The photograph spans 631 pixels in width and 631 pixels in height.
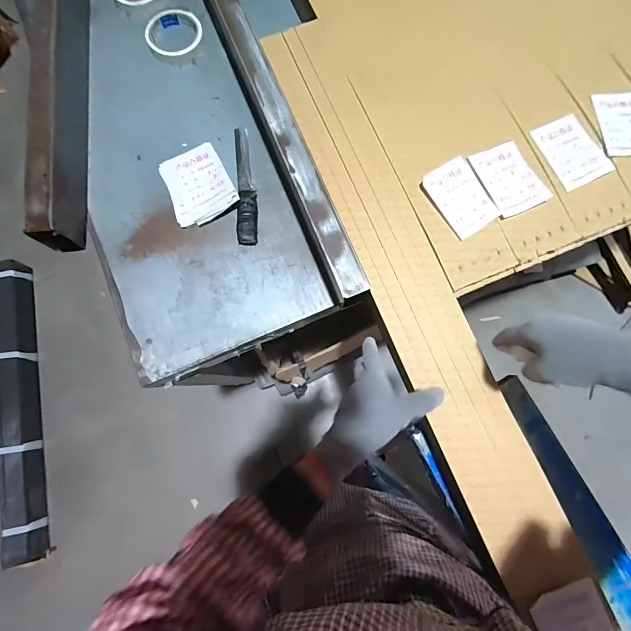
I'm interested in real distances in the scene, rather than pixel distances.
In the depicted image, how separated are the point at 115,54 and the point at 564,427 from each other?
1.68 metres

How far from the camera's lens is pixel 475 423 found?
0.46 metres

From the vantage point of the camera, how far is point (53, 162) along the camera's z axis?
0.51 m

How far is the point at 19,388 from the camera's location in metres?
1.31

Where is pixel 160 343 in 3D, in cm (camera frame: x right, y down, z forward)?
(-22.5, 4.1, 52.7)

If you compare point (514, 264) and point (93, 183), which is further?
point (93, 183)

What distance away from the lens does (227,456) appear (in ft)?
4.20

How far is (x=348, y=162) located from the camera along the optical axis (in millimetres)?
518

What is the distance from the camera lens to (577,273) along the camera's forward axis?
4.478ft

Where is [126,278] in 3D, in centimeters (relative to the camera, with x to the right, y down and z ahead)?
(-28.5, -5.5, 54.7)

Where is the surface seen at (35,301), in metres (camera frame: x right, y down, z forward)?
(-1.090, -0.053, 1.412)

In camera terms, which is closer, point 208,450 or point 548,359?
point 548,359

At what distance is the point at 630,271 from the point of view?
1242mm

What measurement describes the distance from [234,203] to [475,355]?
15.96 inches

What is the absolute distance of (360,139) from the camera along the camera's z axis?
0.53 metres

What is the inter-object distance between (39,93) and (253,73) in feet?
0.99

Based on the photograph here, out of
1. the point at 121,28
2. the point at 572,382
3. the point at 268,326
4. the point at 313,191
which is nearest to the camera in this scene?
the point at 572,382

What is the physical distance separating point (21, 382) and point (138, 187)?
1.17 metres

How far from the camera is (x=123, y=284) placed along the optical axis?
1.790 ft

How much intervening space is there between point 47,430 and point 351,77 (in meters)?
1.50

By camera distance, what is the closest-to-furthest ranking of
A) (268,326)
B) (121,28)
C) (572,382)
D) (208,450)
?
(572,382), (268,326), (121,28), (208,450)

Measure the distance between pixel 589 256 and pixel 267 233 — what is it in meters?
1.29

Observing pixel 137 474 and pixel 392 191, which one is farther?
pixel 137 474
